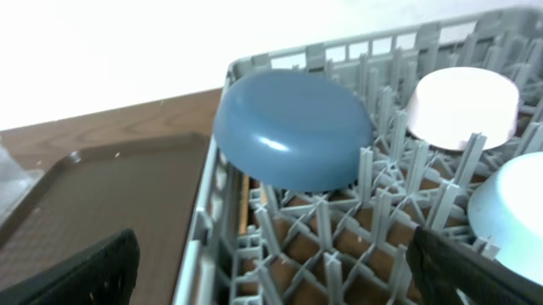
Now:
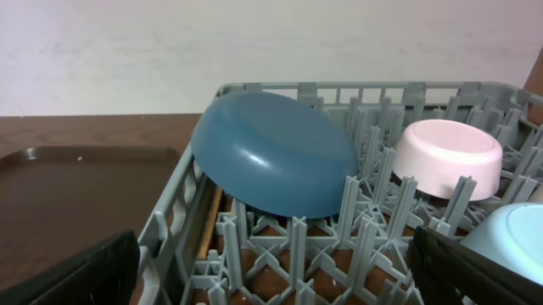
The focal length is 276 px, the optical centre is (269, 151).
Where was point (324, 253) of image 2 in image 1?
[348, 217]
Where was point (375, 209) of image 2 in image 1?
[393, 167]
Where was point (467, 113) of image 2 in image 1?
[486, 46]
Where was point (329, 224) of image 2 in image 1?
[351, 188]
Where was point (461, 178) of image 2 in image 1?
[473, 134]
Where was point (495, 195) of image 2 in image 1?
[514, 136]
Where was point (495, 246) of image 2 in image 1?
[501, 200]
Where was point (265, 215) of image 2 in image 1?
[290, 190]
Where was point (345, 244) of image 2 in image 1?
[367, 204]
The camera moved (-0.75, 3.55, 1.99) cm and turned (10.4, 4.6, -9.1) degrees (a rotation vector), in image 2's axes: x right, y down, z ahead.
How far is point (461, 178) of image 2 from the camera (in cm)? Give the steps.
Same point in image 1: (473, 134)
Lens distortion: small
Without the rotation = (473, 134) rotated by (-10.4, -4.6, 9.1) degrees = (440, 213)
Shift in y = 213 - 178 = 35 px
Pixels from centre = 213 - 151 = 62 px
Depth = (focal length * move down - pixels from centre * move ahead) / shift = (276 * 3.55 - 62 * 1.99) / 35 = (979.8 - 123.38) / 35 = 856.42 / 35 = 24.5 cm
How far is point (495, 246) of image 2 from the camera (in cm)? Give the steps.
Same point in image 1: (501, 200)
Lens distortion: small
Without the rotation = (501, 200) rotated by (-10.4, -4.6, 9.1) degrees = (464, 284)
Shift in y = 284 - 246 = 38 px
Pixels from centre = 284 - 151 = 133 px
Depth = (focal length * move down - pixels from centre * move ahead) / shift = (276 * 3.55 - 133 * 1.99) / 38 = (979.8 - 264.67) / 38 = 715.13 / 38 = 18.8 cm
